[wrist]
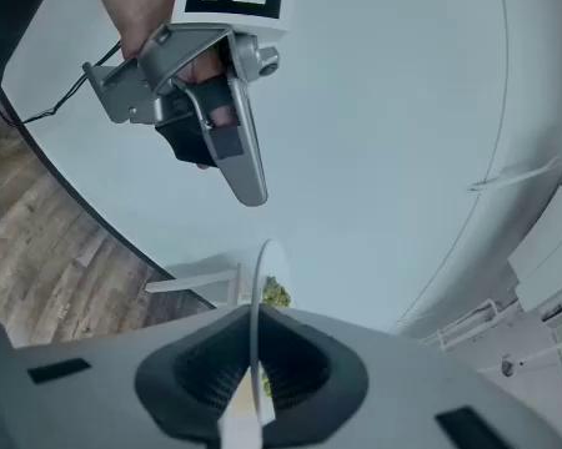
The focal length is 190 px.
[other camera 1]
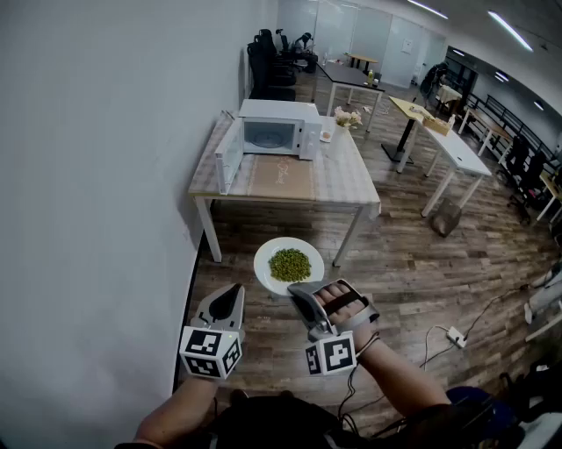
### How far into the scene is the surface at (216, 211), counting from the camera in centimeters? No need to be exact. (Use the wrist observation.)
83

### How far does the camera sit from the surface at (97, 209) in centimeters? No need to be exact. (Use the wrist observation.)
77

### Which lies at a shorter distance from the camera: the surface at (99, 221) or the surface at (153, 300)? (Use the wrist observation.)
surface at (99, 221)

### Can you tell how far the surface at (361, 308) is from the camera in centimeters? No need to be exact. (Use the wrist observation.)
188

